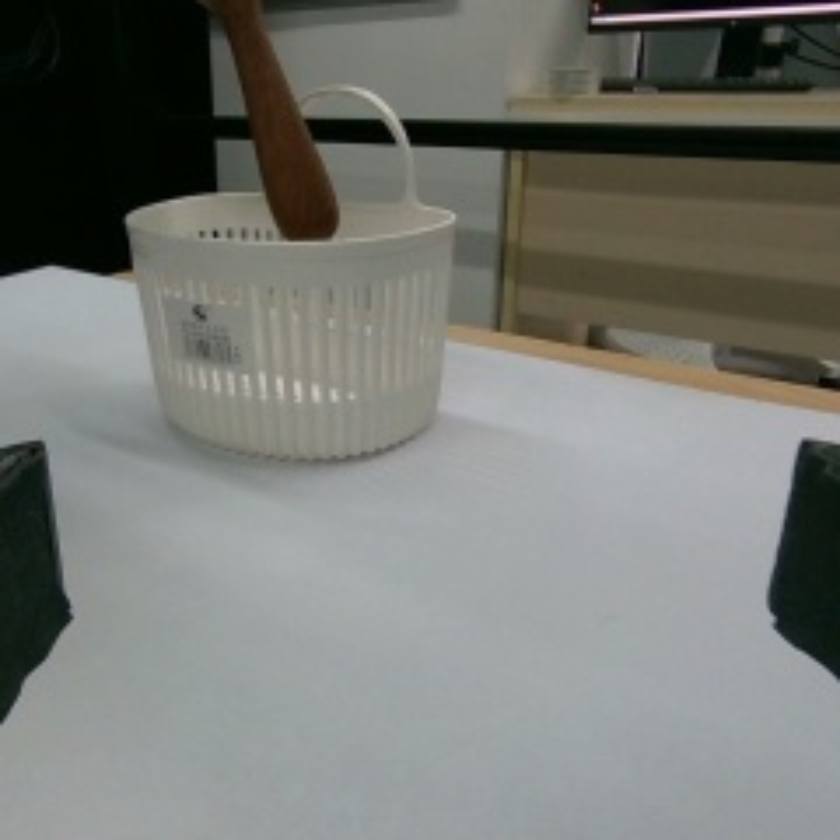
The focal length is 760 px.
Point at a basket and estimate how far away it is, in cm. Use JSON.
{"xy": [295, 327], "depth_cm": 31.6}
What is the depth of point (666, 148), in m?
1.045
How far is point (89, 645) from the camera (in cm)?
23.7
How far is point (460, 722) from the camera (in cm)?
20.8
